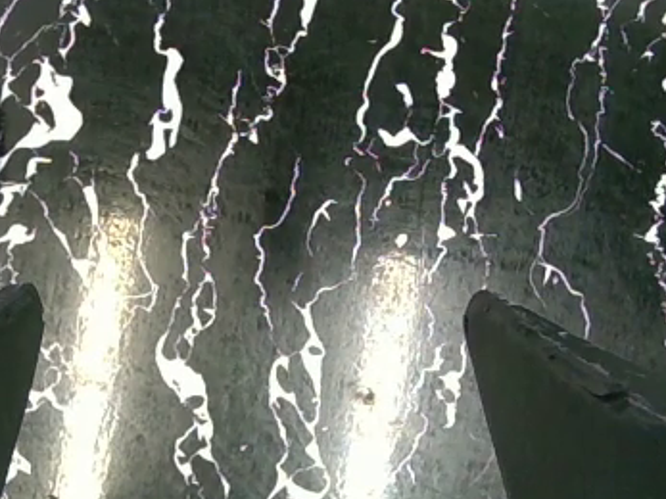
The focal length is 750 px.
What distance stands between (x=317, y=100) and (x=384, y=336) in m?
0.115

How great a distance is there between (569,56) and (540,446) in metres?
0.275

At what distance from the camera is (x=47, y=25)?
0.334m

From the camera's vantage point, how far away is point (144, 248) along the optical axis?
34.5cm

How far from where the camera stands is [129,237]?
34.4 cm

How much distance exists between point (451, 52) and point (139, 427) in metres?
0.229

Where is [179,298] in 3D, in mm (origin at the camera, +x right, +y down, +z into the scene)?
(-73, 23, 348)

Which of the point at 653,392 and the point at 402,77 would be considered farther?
the point at 402,77

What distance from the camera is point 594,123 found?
0.359 metres

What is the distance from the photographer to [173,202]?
34.5 cm

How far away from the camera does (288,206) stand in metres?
0.350

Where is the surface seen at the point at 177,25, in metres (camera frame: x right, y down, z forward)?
(-0.073, -0.104, 0.339)

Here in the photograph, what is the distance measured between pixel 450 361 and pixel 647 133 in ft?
0.464

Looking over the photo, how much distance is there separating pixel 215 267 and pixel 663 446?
0.913 ft

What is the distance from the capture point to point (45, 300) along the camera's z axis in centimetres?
34.3

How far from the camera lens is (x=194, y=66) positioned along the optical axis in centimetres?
34.1

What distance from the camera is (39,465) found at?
0.348 metres

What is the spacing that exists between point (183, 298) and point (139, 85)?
10.2 centimetres

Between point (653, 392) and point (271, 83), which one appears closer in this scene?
point (653, 392)

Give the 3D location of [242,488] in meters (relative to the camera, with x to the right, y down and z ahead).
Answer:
(-0.043, 0.113, 0.358)

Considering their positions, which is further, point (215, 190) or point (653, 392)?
point (215, 190)
